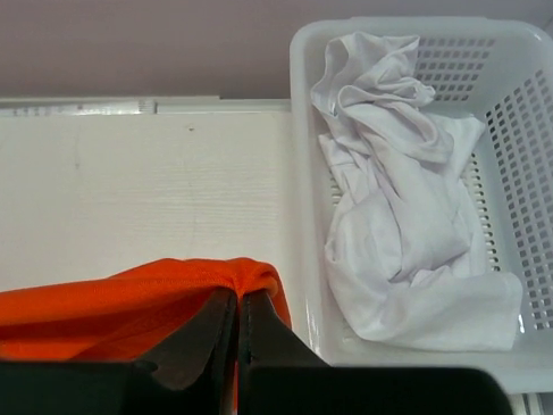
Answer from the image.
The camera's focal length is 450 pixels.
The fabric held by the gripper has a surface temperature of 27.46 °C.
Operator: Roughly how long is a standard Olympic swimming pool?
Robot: 50 metres
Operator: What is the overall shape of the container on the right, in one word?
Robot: Rectangular
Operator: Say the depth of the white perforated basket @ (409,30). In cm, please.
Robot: around 45.6 cm
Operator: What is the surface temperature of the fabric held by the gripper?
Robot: 27.46 °C
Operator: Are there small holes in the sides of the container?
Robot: Yes, there are many
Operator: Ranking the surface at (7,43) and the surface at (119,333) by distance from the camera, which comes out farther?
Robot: the surface at (7,43)
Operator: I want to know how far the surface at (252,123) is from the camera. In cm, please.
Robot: around 52.4 cm
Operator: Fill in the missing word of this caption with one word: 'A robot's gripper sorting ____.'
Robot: Laundry
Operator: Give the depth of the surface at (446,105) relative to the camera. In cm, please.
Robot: around 52.9 cm
